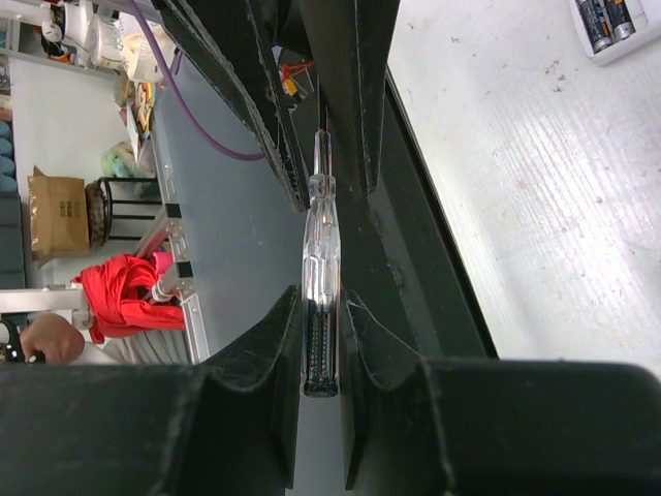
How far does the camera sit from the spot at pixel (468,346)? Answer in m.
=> Roughly 0.330 meters from the viewpoint.
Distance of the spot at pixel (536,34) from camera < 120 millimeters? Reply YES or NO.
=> NO
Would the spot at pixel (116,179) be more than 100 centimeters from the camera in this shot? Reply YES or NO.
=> YES
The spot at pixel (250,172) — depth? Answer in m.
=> 0.583 meters.
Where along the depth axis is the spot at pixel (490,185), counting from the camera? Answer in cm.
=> It's about 31.3 centimeters away.
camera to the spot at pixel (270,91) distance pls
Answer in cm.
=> Around 10.0 centimeters.
